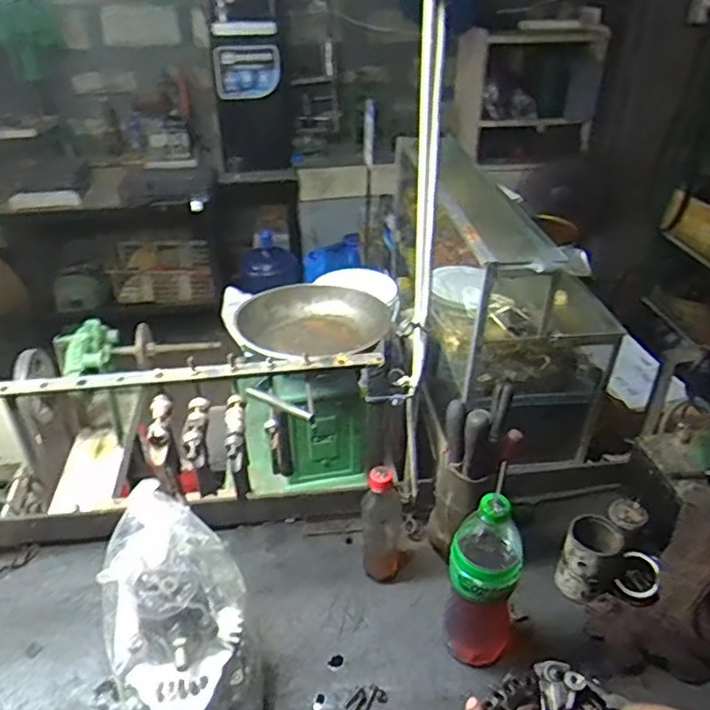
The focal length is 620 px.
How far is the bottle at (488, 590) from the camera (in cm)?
72.3
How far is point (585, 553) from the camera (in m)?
0.811
